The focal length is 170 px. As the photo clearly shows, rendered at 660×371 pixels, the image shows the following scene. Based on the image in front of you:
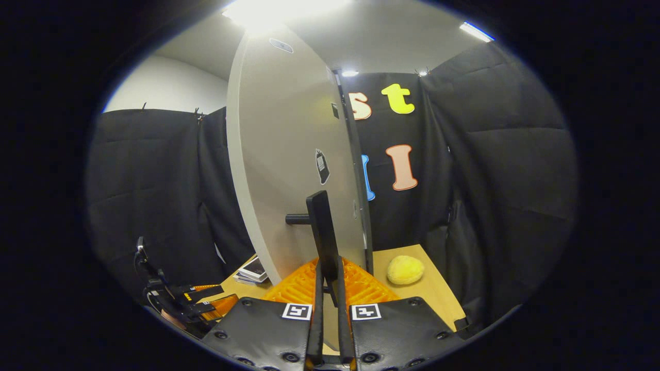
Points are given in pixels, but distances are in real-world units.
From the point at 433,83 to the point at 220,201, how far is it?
1642 mm

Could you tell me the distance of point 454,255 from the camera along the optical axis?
69.6cm

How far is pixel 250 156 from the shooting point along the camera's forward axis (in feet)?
0.326

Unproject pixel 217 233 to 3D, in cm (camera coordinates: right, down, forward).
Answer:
(-76.3, 33.7, 88.8)

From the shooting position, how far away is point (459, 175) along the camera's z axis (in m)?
0.722

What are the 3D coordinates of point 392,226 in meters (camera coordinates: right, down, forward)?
(0.385, 0.261, 0.944)

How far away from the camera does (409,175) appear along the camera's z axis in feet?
2.995

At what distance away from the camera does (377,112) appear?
899mm

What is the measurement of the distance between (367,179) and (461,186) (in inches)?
22.47

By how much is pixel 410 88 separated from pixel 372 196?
0.908m

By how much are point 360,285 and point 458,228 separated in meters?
0.980

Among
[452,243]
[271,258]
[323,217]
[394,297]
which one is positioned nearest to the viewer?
[394,297]

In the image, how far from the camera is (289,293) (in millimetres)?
81

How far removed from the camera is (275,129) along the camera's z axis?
0.125 metres

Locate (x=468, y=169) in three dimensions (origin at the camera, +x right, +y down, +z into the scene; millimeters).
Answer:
(721, -116, 631)

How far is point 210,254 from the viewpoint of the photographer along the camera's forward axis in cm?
86.9

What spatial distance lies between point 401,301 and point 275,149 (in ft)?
0.483

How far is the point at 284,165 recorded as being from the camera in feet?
0.442

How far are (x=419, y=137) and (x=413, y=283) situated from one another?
920 mm

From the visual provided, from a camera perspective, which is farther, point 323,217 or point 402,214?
point 402,214

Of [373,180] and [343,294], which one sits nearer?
[343,294]

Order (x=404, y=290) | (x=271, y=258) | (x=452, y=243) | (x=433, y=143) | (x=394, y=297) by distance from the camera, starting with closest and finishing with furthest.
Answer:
(x=394, y=297) → (x=271, y=258) → (x=404, y=290) → (x=452, y=243) → (x=433, y=143)

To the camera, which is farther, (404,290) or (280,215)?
(404,290)
